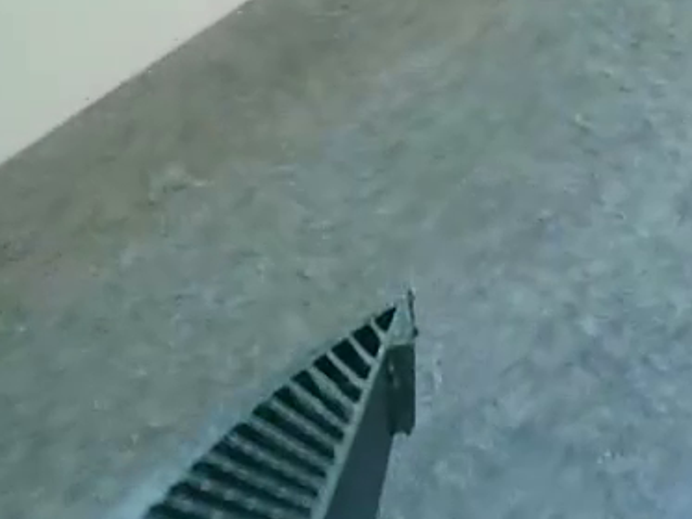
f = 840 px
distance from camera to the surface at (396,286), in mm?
Roughly 372 mm from the viewpoint.

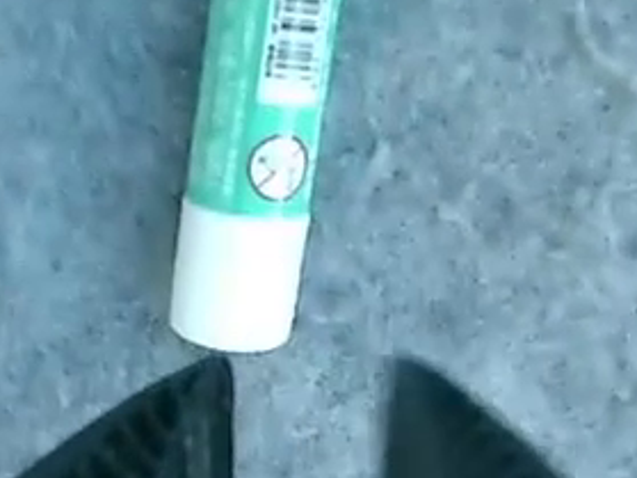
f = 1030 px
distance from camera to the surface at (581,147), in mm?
Roughly 168 mm from the viewpoint.

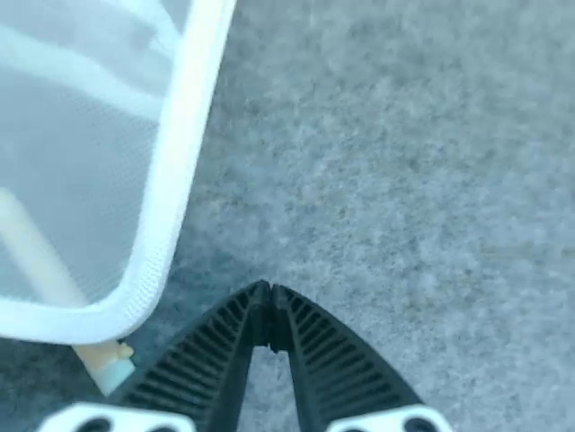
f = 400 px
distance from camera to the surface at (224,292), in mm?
Roughly 147 mm from the viewpoint.

